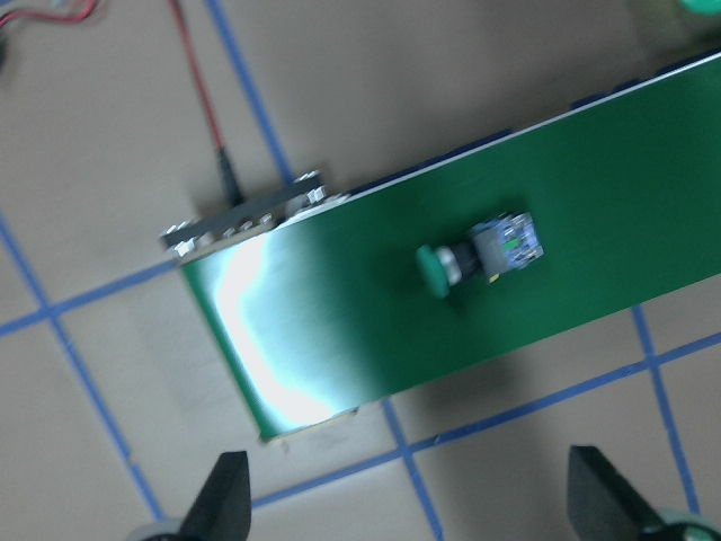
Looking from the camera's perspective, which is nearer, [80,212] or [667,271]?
[667,271]

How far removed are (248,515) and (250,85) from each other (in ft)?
1.16

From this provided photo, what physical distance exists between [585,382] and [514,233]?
0.21 meters

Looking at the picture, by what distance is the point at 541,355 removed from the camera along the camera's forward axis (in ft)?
1.53

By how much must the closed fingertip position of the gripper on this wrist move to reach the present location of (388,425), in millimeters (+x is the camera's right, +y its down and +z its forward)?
(10, 82, 318)

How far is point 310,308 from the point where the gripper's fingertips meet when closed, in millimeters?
227

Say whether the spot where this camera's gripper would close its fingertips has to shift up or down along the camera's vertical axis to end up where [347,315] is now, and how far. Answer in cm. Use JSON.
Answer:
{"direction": "up", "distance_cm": 2.7}

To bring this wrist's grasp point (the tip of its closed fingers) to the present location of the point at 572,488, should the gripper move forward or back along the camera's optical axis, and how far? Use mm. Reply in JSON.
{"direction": "back", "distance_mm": 19}

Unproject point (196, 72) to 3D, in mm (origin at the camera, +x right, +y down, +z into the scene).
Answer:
(-132, -158, 413)

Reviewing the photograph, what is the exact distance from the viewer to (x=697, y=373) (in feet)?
1.56

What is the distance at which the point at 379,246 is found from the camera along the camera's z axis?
372 millimetres

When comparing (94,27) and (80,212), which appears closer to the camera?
(94,27)

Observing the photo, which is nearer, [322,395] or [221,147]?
[322,395]

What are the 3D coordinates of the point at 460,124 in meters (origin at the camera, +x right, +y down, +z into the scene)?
(0.079, -0.121, 0.427)

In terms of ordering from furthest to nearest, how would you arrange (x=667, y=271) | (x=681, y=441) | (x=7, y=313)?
(x=681, y=441) → (x=7, y=313) → (x=667, y=271)

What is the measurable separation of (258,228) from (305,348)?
94 millimetres

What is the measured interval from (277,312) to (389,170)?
0.495 feet

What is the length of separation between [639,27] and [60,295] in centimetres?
52.7

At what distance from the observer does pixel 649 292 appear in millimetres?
384

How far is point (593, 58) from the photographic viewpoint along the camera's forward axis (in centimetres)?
42.0

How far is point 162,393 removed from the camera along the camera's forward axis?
46.6 centimetres

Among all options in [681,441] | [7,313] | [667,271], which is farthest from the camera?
[681,441]

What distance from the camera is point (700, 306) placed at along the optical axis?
463 mm

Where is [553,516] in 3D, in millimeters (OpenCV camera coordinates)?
(183, 235, 502)

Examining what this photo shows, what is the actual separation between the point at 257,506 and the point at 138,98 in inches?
14.79

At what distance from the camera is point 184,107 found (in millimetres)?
418

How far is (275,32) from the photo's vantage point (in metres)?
0.41
